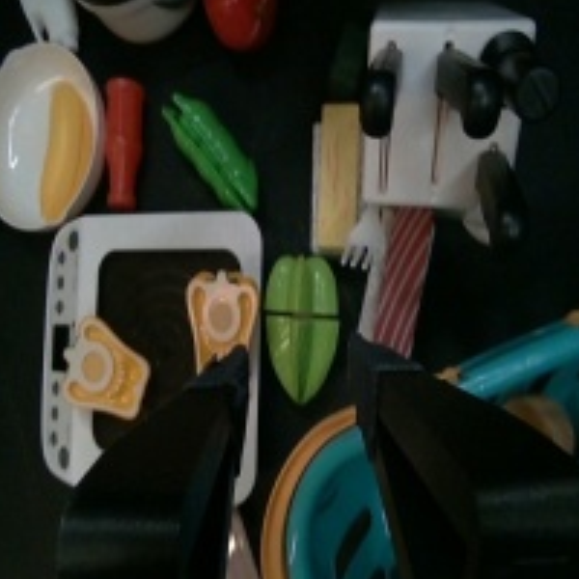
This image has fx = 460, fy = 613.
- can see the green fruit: yes
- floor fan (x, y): floor fan not found
